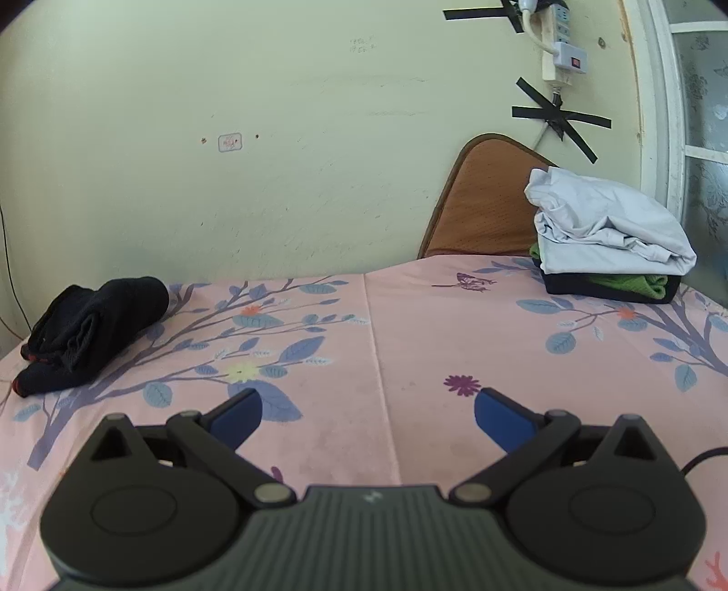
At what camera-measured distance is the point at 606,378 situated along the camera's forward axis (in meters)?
0.21

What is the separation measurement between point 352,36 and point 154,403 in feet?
1.56

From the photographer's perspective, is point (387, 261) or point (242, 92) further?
point (387, 261)

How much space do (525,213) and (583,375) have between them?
0.31 metres

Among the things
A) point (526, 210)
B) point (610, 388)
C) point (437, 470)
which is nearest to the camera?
point (437, 470)

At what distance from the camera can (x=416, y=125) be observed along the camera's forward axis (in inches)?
16.02

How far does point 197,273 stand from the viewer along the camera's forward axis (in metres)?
0.45

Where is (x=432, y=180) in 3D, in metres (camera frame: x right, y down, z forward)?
(0.084, -0.184, 0.442)

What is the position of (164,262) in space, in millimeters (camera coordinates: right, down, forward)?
(-305, -73, 430)

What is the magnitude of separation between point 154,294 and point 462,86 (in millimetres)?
493

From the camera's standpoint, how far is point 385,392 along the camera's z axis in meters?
0.23

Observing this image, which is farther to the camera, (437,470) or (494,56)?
(494,56)

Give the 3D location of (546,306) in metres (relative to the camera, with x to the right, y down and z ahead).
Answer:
(0.178, -0.006, 0.314)

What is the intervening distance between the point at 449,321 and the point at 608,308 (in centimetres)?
17.8

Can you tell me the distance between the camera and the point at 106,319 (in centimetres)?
24.1

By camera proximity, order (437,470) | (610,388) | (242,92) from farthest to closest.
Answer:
(242,92) > (610,388) > (437,470)

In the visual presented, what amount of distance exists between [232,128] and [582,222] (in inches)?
17.73

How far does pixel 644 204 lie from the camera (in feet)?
1.03

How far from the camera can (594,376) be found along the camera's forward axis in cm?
21.6

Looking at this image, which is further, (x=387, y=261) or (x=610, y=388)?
(x=387, y=261)

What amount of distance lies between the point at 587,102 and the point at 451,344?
50.8 centimetres

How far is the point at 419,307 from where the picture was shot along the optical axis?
1.137ft

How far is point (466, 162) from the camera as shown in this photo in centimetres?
42.6
